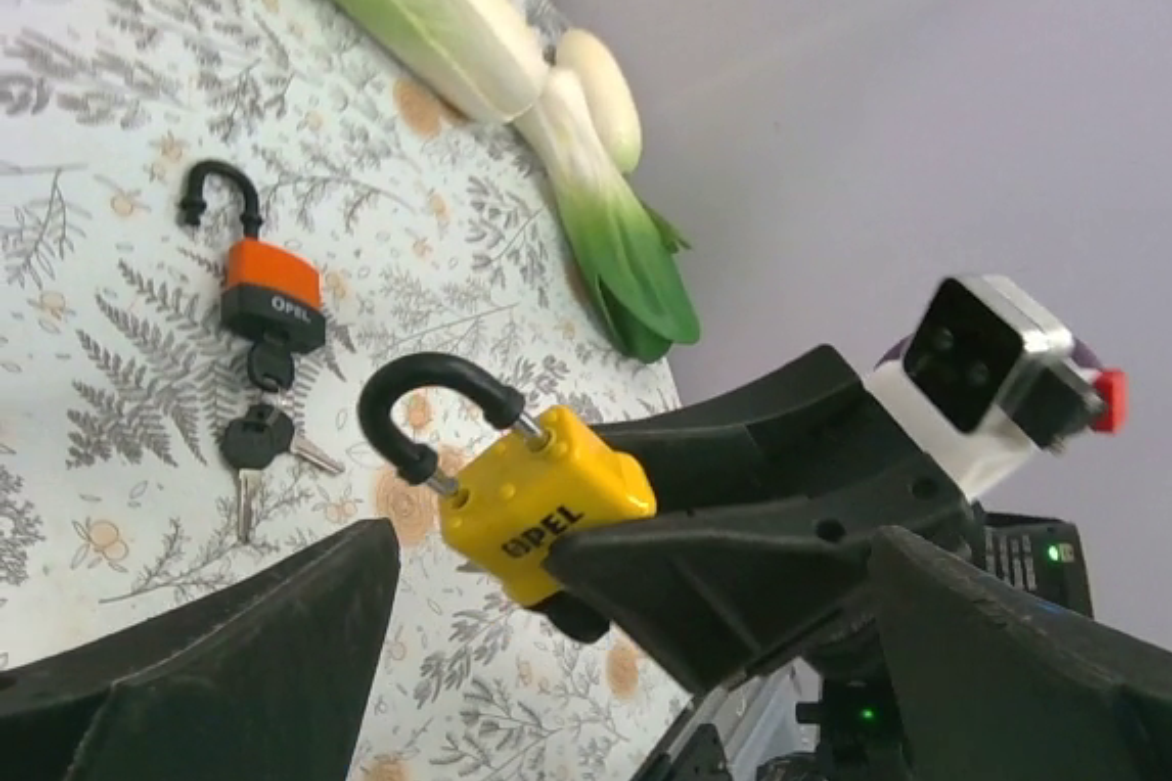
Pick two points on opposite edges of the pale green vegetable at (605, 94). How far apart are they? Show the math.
Actual size ≈ 11.8 cm
Edges: (568, 32), (640, 153)
Size in the image = √((640 - 568)² + (153 - 32)²) = 141 px
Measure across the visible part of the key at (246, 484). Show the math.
Actual size ≈ 5.9 cm
Edges: (243, 542), (250, 410)
Size in the image = √((250 - 243)² + (542 - 410)²) = 132 px
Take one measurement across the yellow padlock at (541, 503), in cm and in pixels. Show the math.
Actual size ≈ 4.5 cm
Edges: (470, 560), (610, 449)
Size in the image = √((610 - 470)² + (560 - 449)²) = 179 px
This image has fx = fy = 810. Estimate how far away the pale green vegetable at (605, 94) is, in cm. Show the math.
Depth = focal length · actual size / size in the image = 810 · 11.8 / 141 = 67.8 cm
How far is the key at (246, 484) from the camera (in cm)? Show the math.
Depth = focal length · actual size / size in the image = 810 · 5.9 / 132 = 36.2 cm
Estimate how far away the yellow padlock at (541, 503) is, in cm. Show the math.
Depth = focal length · actual size / size in the image = 810 · 4.5 / 179 = 20.4 cm
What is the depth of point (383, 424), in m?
0.18
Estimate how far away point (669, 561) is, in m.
0.21
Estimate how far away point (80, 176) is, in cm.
32.0
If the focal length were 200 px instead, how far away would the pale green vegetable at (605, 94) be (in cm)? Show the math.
Depth = focal length · actual size / size in the image = 200 · 11.8 / 141 = 16.7 cm
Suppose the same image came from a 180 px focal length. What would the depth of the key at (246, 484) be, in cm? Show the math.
Depth = focal length · actual size / size in the image = 180 · 5.9 / 132 = 8.0 cm
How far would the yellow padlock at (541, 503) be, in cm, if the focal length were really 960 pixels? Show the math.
Depth = focal length · actual size / size in the image = 960 · 4.5 / 179 = 24.1 cm
